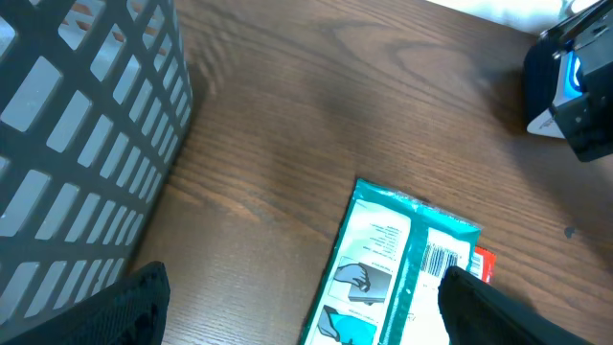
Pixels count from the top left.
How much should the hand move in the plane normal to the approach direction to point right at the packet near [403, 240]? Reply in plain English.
The sideways and vertical offset from the gripper's axis to the packet near [403, 240] is 94 millimetres right and 122 millimetres down.

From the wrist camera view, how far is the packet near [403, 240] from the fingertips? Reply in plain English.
Measured from the fingertips, the packet near [403, 240] is 234 millimetres away.

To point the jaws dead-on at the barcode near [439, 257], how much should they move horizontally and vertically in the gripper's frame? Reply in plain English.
Aligning the claw with the barcode near [439, 257] in the end effector's frame takes 129 millimetres right and 137 millimetres down.

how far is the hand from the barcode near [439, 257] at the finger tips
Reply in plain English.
Right now, the barcode near [439, 257] is 253 millimetres from the gripper tips.

